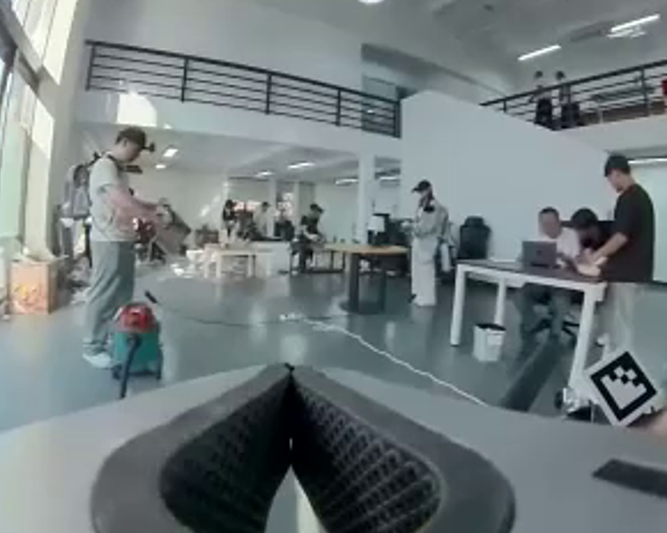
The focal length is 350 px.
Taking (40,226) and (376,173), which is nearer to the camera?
(40,226)

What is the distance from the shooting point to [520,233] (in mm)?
5265

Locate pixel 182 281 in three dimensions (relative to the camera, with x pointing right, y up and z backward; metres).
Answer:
(-2.388, -0.296, -5.265)

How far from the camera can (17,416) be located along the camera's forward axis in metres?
1.346

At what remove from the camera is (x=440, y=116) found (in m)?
6.191

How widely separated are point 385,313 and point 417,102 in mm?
4735

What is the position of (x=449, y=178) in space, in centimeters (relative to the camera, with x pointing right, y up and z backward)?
(217.5, 157.6, -619.8)

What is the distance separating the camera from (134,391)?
1896 mm

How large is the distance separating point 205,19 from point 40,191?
4118 millimetres

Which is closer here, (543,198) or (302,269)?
(543,198)

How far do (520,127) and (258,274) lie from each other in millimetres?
5171

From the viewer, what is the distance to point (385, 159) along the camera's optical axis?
7.289m

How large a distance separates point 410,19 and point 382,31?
3.251 ft

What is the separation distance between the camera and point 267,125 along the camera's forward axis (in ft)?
18.624

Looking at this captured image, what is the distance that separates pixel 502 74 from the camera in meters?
9.014

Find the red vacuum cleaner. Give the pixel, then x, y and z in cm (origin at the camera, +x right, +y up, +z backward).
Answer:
(141,341), at (-121.4, -52.3, -205.1)

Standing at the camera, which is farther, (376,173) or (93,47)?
(376,173)

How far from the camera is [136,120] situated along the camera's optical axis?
14.689 feet
